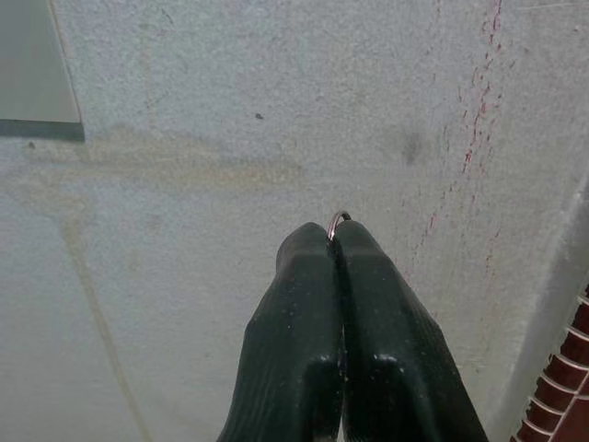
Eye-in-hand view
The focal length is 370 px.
1. Which one is deeper in the image, pixel <143, 397> or pixel <482, 293>? Answer in a sentence.
The more distant is pixel <143, 397>.
2. How far is it from pixel <482, 293> over to pixel <187, 152>? Answer in a sentence.
It comes to 183 millimetres.
3. what is distance between pixel <433, 344> and pixel <143, 397>
Tell me briefly.
Best guess: 326 millimetres.
4. In this picture, how far from the camera is pixel <187, 152>? Answer in a sentence.
It's 199 millimetres away.
5. What's the depth of pixel <76, 384> in this frame? Tell me briefly.
Depth: 324 millimetres.
